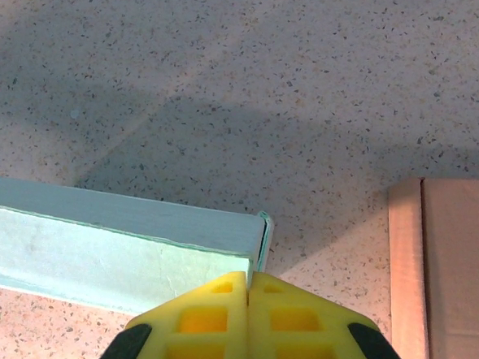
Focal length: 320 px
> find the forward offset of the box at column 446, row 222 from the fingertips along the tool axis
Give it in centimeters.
7 centimeters
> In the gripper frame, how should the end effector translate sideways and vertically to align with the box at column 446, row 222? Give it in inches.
4 inches right and 1 inch down
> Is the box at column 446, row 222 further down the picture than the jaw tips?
no
